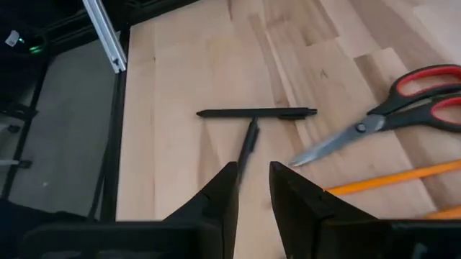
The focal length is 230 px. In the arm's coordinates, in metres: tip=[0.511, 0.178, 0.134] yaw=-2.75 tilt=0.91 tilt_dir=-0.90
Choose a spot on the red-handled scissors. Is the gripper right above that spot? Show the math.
Red-handled scissors: at (390, 114)
Going straight down, the gripper lands at: (292, 214)
Gap right in the image ≈ 0.106 m
Gap up in the image ≈ 0.088 m
Image right, in the arm's axes = (cos(yaw), sin(yaw)) = (cos(-2.75), sin(-2.75)) = (-0.924, -0.382)
Image up, in the arm's axes = (-sin(yaw), cos(yaw)) = (0.382, -0.924)
Move = gap right × image right + gap up × image up = 0.106 × (-0.924, -0.382) + 0.088 × (0.382, -0.924) = (-0.064, -0.122) m
New position = tip + move = (0.511, 0.178) + (-0.064, -0.122) = (0.447, 0.056) m
Length of the move = √((-0.064)² + (-0.122)²) = 0.138 m
Lined up (within 0.02 m)? 0.138 ≥ 0.02, so no
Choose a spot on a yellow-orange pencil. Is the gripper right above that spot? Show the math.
Yellow-orange pencil: at (392, 178)
Going straight down, the gripper lands at: (292, 214)
Gap right in the image ≈ 0.092 m
Gap up in the image ≈ 0.026 m
Image right, in the arm's axes = (cos(yaw), sin(yaw)) = (cos(-2.75), sin(-2.75)) = (-0.924, -0.382)
Image up, in the arm's axes = (-sin(yaw), cos(yaw)) = (0.382, -0.924)
Move = gap right × image right + gap up × image up = 0.092 × (-0.924, -0.382) + 0.026 × (0.382, -0.924) = (-0.075, -0.059) m
New position = tip + move = (0.511, 0.178) + (-0.075, -0.059) = (0.436, 0.119) m
Length of the move = √((-0.075)² + (-0.059)²) = 0.095 m
Lined up (within 0.02 m)? 0.095 ≥ 0.02, so no
